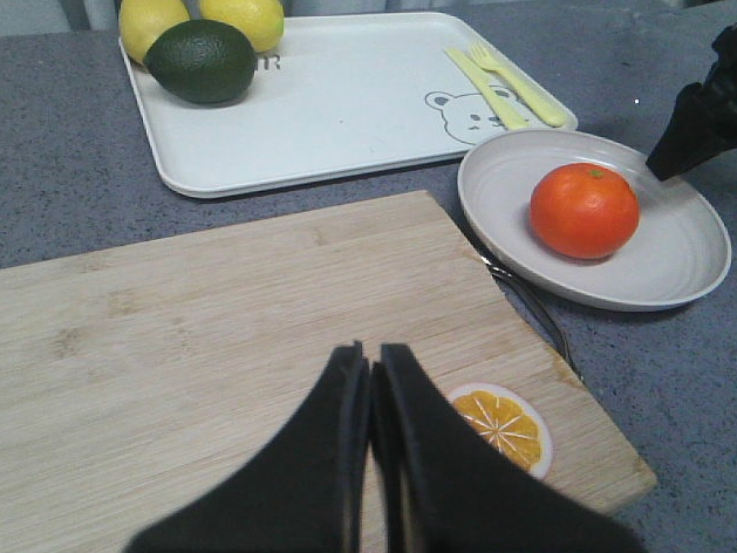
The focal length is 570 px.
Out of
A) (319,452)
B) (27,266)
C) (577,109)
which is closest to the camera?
(319,452)

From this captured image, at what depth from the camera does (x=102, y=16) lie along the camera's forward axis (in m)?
0.561

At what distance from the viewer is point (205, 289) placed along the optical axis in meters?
0.332

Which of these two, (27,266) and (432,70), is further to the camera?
(432,70)

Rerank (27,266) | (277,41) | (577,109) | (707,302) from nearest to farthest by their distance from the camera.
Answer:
1. (27,266)
2. (707,302)
3. (277,41)
4. (577,109)

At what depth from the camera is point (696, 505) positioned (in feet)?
0.974

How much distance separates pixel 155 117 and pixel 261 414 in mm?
292

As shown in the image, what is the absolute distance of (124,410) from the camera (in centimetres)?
27.6

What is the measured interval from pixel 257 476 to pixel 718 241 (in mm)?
442

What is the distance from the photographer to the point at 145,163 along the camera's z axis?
0.426m

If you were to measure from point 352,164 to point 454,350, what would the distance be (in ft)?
0.587

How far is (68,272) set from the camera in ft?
1.070

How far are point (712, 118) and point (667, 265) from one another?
0.348ft

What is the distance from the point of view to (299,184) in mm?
435

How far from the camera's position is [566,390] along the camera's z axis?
1.035 feet

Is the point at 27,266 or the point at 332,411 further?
the point at 27,266

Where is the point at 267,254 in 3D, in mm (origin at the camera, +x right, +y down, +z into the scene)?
(-63, -14, 357)

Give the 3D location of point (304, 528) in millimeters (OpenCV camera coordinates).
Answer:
(-7, 26, 62)

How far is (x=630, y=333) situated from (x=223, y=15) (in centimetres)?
42.5

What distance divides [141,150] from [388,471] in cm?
39.9

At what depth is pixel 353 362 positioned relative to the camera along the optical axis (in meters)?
0.112

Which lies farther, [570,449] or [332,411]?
[570,449]

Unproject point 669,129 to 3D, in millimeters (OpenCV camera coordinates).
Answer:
(223, -109, 423)
